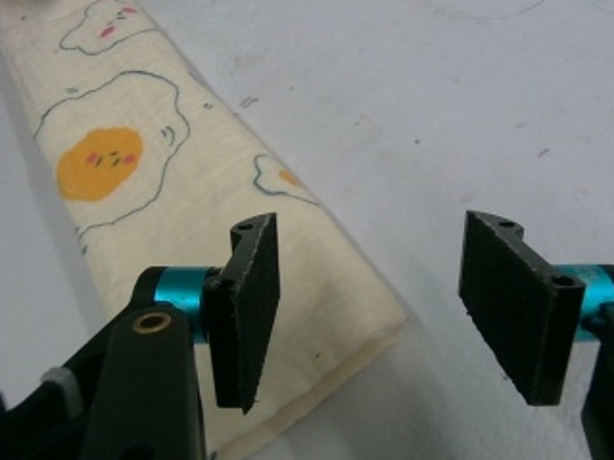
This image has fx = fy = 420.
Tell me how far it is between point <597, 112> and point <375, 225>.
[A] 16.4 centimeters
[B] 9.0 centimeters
[B] 9.0 centimeters

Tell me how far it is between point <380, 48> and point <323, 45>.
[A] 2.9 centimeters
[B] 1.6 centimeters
[A] 2.9 centimeters

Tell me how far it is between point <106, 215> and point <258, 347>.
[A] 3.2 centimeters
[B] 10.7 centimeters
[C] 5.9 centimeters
[B] 10.7 centimeters

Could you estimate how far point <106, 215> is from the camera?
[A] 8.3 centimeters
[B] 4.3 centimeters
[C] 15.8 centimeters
[C] 15.8 centimeters

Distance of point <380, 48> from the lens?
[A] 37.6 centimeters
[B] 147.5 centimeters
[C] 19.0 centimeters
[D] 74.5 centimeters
[C] 19.0 centimeters

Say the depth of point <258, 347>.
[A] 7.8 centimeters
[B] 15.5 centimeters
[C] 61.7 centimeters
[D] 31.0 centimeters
[A] 7.8 centimeters

